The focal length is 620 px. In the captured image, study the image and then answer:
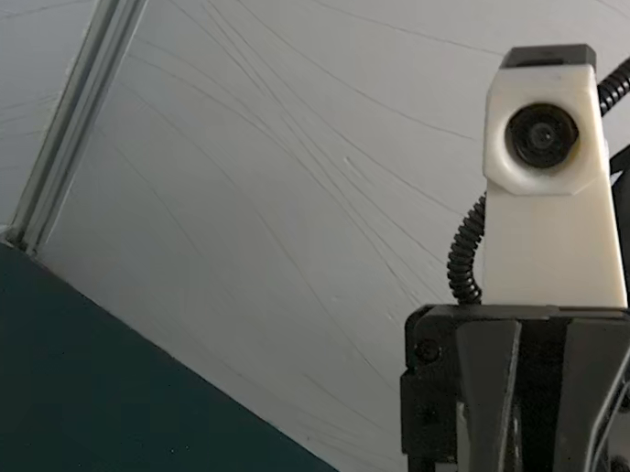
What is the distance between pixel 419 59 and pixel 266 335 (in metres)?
0.388

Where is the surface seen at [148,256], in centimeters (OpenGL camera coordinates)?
(-20.1, -2.4, -90.5)

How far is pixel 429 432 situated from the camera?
0.214 meters

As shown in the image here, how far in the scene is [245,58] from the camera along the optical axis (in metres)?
0.798

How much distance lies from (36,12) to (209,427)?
45.8 cm

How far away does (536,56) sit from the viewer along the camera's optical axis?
17.2 cm

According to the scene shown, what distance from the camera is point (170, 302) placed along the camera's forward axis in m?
0.905

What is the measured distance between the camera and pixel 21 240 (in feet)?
3.079

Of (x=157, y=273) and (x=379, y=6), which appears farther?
(x=157, y=273)

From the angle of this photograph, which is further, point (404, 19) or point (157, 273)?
point (157, 273)

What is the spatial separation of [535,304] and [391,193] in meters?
0.562

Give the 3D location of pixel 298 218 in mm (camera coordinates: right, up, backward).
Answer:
(-11, 22, -809)

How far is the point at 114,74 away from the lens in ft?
2.861

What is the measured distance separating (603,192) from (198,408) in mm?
674

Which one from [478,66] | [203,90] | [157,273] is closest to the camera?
[478,66]

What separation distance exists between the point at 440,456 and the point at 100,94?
766mm

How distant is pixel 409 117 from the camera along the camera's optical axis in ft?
2.388

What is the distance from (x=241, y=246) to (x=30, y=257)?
0.941 feet

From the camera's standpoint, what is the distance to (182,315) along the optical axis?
90.3 cm

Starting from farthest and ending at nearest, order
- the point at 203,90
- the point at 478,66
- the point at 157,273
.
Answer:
the point at 157,273 → the point at 203,90 → the point at 478,66

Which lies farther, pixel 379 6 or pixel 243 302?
pixel 243 302

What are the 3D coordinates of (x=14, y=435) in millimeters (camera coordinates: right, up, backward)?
(-258, -170, -665)

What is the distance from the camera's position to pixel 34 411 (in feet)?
2.283
